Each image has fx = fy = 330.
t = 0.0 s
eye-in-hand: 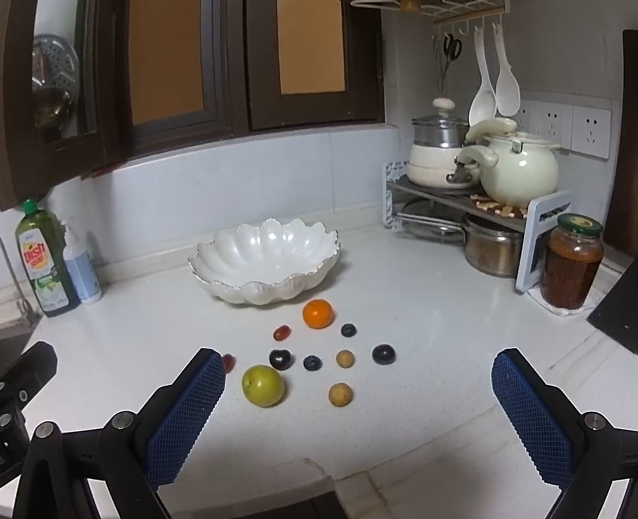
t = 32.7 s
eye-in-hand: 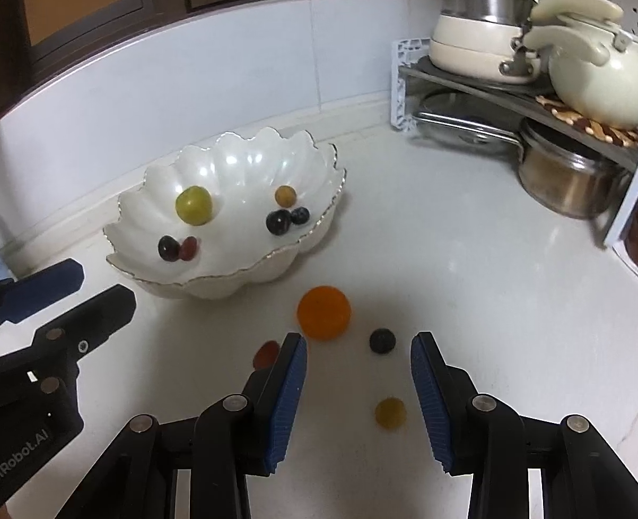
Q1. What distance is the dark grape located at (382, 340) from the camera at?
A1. Approx. 25.5 cm.

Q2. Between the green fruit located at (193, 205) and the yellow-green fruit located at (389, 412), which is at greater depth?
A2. The green fruit.

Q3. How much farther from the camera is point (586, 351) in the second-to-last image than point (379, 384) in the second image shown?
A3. 9.6 cm.

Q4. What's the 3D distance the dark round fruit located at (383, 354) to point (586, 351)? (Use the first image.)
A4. Approx. 30.0 cm.

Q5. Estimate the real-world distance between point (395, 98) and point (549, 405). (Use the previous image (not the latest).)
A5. Approx. 82.8 cm.

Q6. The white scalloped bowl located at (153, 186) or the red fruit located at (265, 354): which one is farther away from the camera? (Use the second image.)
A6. The white scalloped bowl.

